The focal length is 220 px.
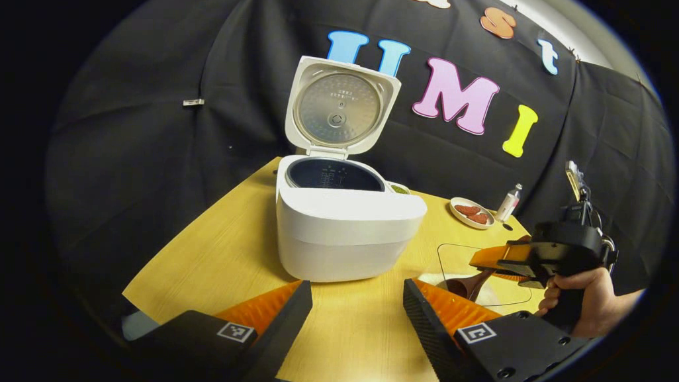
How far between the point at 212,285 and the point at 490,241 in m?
0.782

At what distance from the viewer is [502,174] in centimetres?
80.6

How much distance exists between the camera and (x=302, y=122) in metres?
0.458

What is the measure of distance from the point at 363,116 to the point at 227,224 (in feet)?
1.405

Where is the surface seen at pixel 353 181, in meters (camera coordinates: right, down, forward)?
(0.034, -0.028, 0.523)

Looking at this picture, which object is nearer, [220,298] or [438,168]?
[220,298]

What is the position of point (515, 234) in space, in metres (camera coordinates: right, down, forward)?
(0.752, 0.217, 0.657)

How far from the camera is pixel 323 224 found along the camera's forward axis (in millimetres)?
260

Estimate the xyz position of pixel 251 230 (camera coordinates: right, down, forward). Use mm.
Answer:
(-197, 98, 434)

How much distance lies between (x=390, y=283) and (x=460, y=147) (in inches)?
28.54

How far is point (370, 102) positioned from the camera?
0.450 meters

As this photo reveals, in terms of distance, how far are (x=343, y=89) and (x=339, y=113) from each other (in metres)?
0.068

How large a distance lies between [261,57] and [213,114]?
343 mm

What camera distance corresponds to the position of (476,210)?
2.422ft

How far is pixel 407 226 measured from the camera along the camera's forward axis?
0.972 ft

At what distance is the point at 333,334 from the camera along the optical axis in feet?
0.824

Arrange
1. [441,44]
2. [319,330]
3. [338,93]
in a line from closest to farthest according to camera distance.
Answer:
[319,330] → [338,93] → [441,44]

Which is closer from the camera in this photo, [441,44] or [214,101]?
[441,44]

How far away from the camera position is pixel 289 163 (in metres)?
0.450

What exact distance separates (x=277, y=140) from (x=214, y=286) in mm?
732

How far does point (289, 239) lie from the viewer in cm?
28.1

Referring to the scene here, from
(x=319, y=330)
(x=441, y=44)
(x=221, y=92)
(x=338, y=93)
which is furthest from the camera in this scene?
(x=221, y=92)

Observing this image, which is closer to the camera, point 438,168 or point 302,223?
point 302,223
